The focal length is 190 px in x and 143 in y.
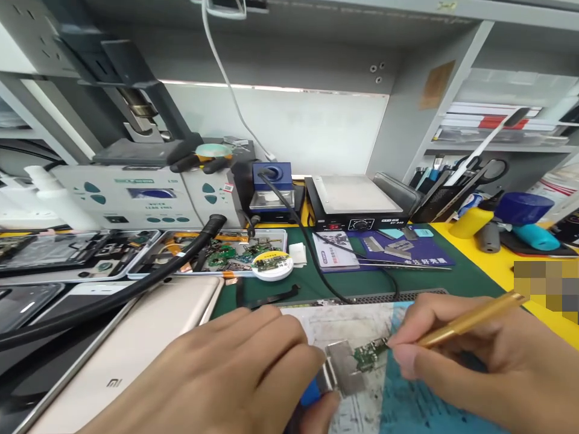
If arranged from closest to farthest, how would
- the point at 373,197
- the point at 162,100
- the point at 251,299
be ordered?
1. the point at 251,299
2. the point at 162,100
3. the point at 373,197

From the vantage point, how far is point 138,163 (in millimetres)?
260

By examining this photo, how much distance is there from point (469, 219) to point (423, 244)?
0.305 feet

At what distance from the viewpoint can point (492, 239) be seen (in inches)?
10.39

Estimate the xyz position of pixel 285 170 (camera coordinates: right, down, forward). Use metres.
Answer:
(-0.005, -0.110, 0.351)

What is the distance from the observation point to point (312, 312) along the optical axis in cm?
17.3

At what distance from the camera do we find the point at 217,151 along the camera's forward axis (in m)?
0.272

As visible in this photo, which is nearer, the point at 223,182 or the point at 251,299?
the point at 251,299

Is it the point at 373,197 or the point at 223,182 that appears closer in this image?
the point at 223,182

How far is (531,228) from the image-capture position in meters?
0.264

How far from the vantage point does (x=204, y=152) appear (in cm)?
27.2

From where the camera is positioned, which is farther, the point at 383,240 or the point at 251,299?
the point at 383,240

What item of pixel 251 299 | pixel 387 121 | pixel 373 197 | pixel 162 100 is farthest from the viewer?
pixel 387 121

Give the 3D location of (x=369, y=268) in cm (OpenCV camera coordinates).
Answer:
(10.7, 9.2, 24.5)

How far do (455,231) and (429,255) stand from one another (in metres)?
0.100

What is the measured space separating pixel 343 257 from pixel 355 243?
4.6 cm

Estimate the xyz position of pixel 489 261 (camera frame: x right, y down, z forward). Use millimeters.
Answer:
(297, 88, 249)

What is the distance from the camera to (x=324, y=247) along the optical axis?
0.281m

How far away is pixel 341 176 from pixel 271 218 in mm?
210

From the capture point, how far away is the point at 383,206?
300 millimetres

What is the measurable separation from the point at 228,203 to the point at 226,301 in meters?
0.159

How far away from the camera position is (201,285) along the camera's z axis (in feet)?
0.762

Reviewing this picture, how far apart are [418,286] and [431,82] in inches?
15.07
